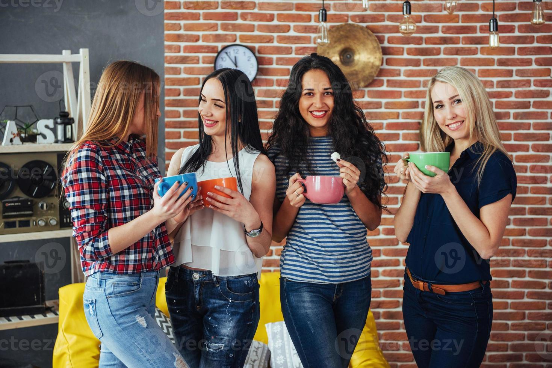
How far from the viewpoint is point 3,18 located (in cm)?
268

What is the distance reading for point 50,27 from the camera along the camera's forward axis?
8.98 ft

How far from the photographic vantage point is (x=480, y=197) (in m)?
1.35

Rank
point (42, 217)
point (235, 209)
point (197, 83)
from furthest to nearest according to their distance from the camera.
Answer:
1. point (197, 83)
2. point (42, 217)
3. point (235, 209)

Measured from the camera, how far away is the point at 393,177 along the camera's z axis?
293 centimetres

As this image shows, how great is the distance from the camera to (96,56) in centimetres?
281

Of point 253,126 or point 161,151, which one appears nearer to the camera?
point 253,126

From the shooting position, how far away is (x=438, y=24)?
9.40 ft

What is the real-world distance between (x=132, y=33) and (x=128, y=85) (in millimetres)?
1740

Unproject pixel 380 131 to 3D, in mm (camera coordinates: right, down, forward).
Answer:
(637, -316, 2928)

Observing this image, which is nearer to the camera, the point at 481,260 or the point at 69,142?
the point at 481,260

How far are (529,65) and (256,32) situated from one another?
5.36 feet

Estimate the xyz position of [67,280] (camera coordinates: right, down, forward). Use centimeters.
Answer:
(-124, 58, 287)

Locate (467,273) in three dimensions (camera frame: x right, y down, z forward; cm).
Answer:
(53, 25, 134)

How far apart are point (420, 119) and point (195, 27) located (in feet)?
4.78

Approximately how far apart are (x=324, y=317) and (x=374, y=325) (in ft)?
4.83

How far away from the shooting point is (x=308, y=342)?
1.35 metres

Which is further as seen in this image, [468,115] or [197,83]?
[197,83]

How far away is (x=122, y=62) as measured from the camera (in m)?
1.33

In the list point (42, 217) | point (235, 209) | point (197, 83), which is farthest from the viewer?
point (197, 83)

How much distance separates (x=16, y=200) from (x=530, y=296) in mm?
2960

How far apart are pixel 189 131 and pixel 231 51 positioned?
0.53m

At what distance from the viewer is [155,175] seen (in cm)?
138
